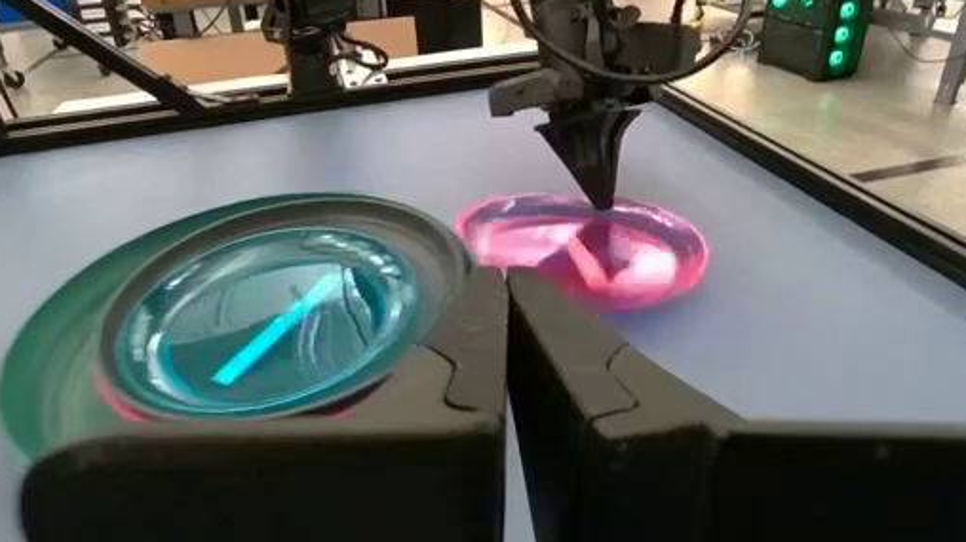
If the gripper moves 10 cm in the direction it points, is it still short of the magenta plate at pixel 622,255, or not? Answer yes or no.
Yes
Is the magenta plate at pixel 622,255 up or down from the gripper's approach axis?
It's down.
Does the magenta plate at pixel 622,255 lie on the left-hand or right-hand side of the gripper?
My answer: right.
